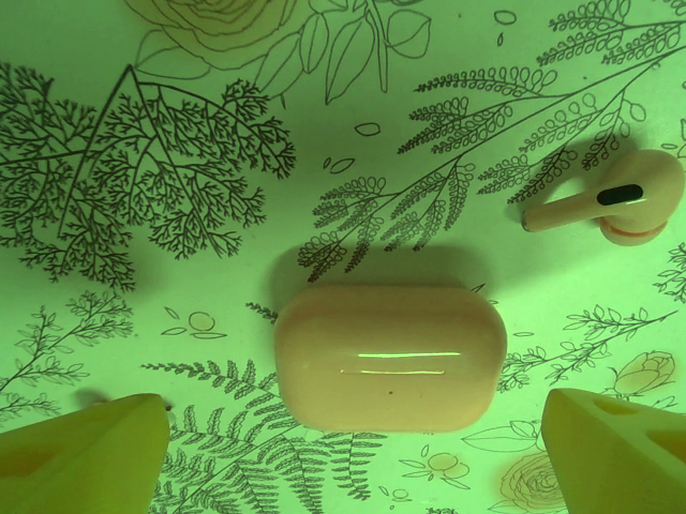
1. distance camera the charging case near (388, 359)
approximately 9.9 cm
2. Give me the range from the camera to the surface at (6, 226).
approximately 10.7 cm
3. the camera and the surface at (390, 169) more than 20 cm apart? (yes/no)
no
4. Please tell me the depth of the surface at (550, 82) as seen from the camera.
approximately 8.8 cm
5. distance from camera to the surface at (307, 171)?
approximately 9.9 cm
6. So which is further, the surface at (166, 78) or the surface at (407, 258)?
the surface at (407, 258)
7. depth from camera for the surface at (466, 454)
approximately 14.9 cm
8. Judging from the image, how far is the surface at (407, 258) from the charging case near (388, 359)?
approximately 2.7 cm
